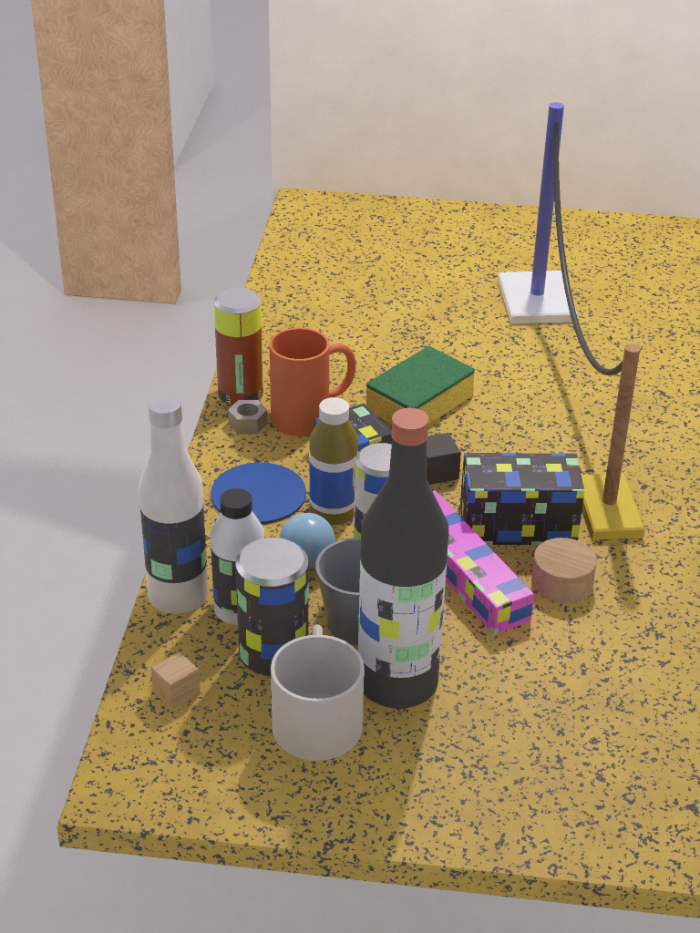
Query: Which of the two, the spot at pixel (471,164) or the bottle at (333,463), is further from the camera?
Result: The spot at pixel (471,164) sits farther back.
Query: Is the distance from the camera to the spot at pixel (287,523) greater than the distance to the spot at pixel (698,297)?
Result: no
Query: Which one is closer to the lens, the sponge at (421,385) or the ball at (309,534), in this image?
Result: Looks like the ball.
Query: Distance of the spot at pixel (468,272) from the lens?
Result: Somewhere near 2.04m.
Query: I need to know: is the spot at pixel (418,363) nearer the camera than the spot at pixel (65,201) is?
Result: yes
